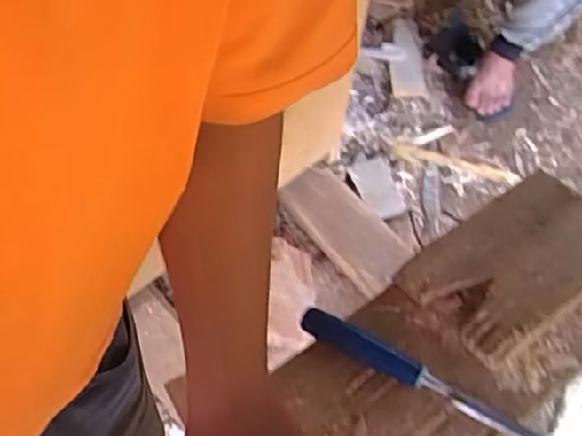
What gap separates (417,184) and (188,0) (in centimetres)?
136.8

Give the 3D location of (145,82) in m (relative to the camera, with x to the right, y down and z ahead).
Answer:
(-0.059, -0.056, 0.270)

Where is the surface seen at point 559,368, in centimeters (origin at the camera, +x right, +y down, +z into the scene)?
(22.2, 12.4, 58.0)

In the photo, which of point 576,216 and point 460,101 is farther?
point 460,101

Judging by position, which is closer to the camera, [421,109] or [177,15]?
[177,15]

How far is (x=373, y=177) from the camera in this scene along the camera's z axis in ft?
5.09

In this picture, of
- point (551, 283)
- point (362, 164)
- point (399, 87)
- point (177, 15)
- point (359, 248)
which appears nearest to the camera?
point (177, 15)

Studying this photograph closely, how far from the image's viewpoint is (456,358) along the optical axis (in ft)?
1.92

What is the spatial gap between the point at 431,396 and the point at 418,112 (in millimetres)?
1232

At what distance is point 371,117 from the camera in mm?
1692

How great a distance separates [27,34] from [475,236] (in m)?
0.50

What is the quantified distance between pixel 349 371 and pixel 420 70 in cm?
134.2

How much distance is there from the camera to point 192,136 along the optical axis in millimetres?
325

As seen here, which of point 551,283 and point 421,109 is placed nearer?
point 551,283

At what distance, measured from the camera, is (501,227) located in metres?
0.64

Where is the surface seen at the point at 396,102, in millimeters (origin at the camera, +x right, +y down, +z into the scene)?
(268, -296, 1721)

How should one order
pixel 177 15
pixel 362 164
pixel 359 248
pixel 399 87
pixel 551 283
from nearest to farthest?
pixel 177 15 < pixel 551 283 < pixel 359 248 < pixel 362 164 < pixel 399 87

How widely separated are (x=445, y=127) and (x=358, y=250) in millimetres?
449

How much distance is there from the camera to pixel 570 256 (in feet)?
2.04

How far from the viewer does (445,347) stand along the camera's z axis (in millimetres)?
590

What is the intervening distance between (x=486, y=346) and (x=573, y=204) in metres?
0.17

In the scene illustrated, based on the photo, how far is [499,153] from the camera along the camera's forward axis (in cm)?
167.3

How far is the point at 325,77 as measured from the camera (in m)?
0.37
